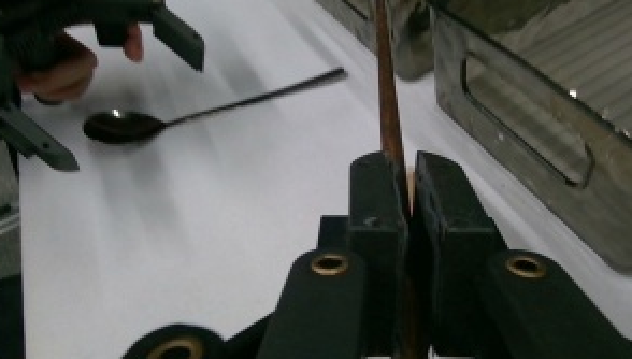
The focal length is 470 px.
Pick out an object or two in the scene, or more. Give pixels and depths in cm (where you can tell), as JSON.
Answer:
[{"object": "metal spoon", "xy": [190, 117], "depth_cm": 34.1}, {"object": "thin brown chopstick", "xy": [388, 76]}]

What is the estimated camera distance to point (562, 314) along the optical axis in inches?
2.31

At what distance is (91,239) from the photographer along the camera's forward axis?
0.970ft

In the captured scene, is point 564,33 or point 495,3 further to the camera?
point 564,33

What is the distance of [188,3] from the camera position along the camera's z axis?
1.465 ft

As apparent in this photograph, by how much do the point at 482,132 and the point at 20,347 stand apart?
0.34 m

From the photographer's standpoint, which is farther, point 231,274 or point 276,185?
point 276,185

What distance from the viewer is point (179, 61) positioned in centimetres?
39.0

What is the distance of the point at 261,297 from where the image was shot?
241 millimetres

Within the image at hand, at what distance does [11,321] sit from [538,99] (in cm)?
38.2

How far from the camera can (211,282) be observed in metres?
0.25

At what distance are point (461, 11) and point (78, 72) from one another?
0.839 ft

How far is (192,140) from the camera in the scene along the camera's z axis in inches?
12.86

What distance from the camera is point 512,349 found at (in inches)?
2.36

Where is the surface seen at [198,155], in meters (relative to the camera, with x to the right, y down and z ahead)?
(-0.077, -0.016, 0.316)

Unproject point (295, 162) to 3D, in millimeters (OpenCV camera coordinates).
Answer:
(-12, -11, 291)

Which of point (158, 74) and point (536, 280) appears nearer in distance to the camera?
point (536, 280)

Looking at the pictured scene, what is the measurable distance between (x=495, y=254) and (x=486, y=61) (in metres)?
0.16
